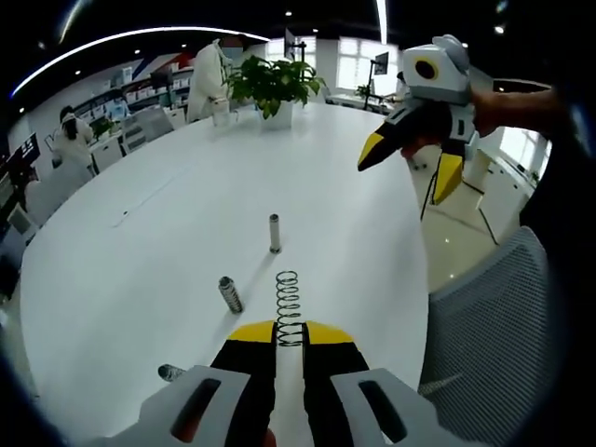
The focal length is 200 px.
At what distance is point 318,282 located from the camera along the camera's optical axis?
234 millimetres

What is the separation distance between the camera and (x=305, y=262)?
25.7 cm

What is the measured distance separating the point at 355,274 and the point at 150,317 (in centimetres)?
27.0

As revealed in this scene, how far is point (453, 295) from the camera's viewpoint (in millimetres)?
179

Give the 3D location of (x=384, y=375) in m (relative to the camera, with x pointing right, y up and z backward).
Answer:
(0.032, -0.051, -0.051)

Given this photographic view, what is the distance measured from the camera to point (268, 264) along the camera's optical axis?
0.25 m

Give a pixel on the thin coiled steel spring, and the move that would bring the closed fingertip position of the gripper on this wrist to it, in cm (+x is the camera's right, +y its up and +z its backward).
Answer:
[290, 302], offset (-0.7, -2.1, -9.8)

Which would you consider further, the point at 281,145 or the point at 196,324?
the point at 281,145

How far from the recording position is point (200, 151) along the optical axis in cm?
57.0

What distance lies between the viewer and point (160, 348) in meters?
0.15

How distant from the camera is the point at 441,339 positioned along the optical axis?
0.542 ft

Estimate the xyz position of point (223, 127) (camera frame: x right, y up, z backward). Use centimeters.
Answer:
(-33.2, 50.6, -81.1)

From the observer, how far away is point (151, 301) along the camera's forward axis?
0.20 meters

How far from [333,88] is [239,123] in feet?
15.74

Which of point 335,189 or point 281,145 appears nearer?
point 335,189

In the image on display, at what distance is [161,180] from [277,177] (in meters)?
0.32

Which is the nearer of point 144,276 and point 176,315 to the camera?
point 176,315

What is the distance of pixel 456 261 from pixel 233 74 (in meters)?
1.99
